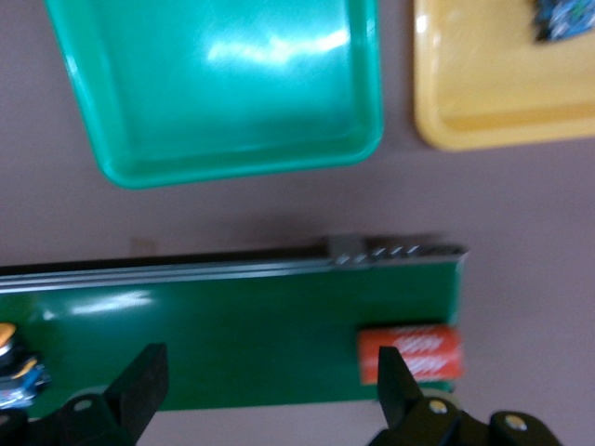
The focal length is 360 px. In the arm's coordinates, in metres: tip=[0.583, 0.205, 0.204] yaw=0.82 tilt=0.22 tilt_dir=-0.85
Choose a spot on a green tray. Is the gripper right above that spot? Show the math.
Green tray: pixel (207, 88)
Spot straight below the gripper: (291, 215)
Error right in the image ≈ -0.072 m
Error up in the image ≈ 0.119 m
Image right, in the arm's axes = (cos(yaw), sin(yaw)) = (cos(0.82), sin(0.82)) = (0.682, 0.731)
Image up, in the arm's axes = (-sin(yaw), cos(yaw)) = (-0.731, 0.682)
Move = error right · image right + error up · image up = -0.072 · (0.682, 0.731) + 0.119 · (-0.731, 0.682) = (-0.136, 0.029) m
Target = tip + move = (0.583, 0.205) + (-0.136, 0.029) = (0.447, 0.234) m
Distance to move = √((-0.136)² + 0.029²) = 0.139 m
Lined up (within 0.02 m)? 0.139 ≥ 0.02, so no
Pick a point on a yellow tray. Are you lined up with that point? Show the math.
Yellow tray: pixel (493, 87)
Spot straight below the gripper: (291, 215)
Error right in the image ≈ 0.180 m
Error up in the image ≈ 0.118 m
Image right, in the arm's axes = (cos(yaw), sin(yaw)) = (cos(0.82), sin(0.82)) = (0.682, 0.731)
Image up, in the arm's axes = (-sin(yaw), cos(yaw)) = (-0.731, 0.682)
Move = error right · image right + error up · image up = 0.180 · (0.682, 0.731) + 0.118 · (-0.731, 0.682) = (0.037, 0.212) m
Target = tip + move = (0.583, 0.205) + (0.037, 0.212) = (0.620, 0.417) m
Distance to move = √(0.037² + 0.212²) = 0.215 m
Lined up (within 0.02 m)? 0.215 ≥ 0.02, so no
